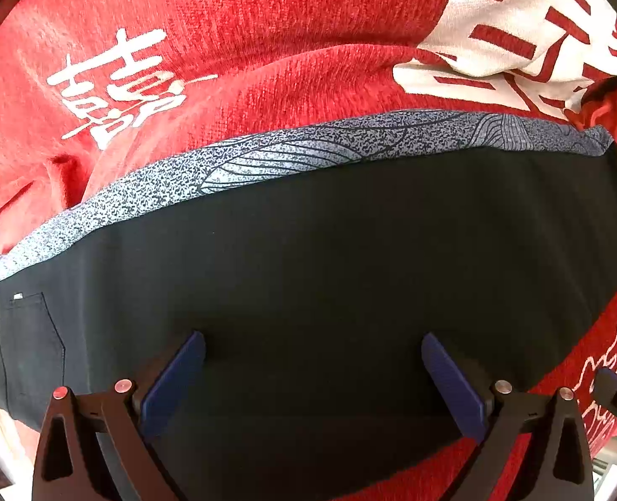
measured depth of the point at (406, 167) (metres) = 0.126
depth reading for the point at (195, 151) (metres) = 0.122
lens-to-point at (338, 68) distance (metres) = 0.157
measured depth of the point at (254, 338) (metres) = 0.108
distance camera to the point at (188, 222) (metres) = 0.125
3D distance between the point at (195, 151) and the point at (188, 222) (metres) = 0.039
